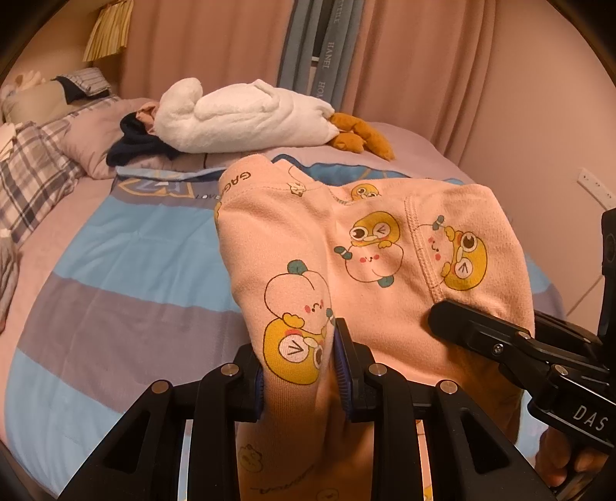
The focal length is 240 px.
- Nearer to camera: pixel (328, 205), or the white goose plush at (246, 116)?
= pixel (328, 205)
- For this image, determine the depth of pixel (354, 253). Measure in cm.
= 13.1
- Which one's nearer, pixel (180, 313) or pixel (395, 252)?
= pixel (395, 252)
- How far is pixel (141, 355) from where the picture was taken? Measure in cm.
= 21.5
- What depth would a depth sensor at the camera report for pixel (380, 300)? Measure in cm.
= 11.9
